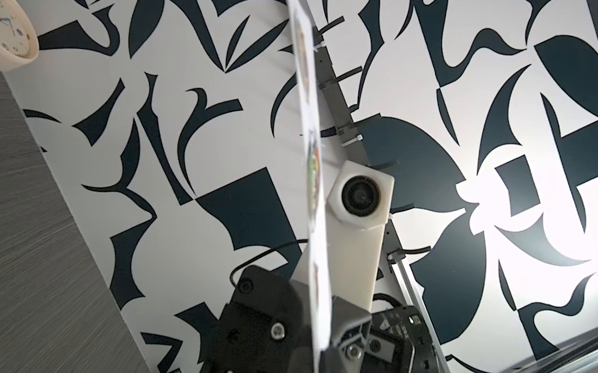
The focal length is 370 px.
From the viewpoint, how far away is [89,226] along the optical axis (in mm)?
654

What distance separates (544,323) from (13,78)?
102.3 centimetres

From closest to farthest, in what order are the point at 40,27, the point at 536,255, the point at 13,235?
the point at 13,235, the point at 40,27, the point at 536,255

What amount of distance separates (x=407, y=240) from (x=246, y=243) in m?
0.290

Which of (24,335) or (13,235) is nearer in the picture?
(24,335)

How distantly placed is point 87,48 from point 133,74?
0.271 ft

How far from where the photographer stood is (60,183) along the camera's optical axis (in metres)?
0.640

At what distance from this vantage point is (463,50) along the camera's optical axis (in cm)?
60.9

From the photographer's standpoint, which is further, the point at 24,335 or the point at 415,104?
the point at 415,104

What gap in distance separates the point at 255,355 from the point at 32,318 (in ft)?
1.289

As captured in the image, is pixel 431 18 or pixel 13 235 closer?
pixel 13 235

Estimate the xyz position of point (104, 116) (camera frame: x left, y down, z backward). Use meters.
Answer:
(0.328, -0.113, -0.624)

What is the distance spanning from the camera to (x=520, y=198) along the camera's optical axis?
2.132ft

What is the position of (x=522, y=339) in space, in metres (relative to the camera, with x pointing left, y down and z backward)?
(-0.423, 0.268, -0.691)

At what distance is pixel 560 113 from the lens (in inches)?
24.63

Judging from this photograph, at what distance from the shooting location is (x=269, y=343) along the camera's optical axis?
17.1 centimetres

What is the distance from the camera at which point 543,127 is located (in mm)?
630

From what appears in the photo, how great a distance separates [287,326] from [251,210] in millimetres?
491

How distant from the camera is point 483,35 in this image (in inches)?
23.82

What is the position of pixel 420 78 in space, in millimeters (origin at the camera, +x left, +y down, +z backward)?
(-213, -177, -616)

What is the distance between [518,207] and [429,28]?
34.2 centimetres

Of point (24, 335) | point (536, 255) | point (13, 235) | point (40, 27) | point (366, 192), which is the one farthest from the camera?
point (536, 255)

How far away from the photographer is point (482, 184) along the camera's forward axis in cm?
64.6
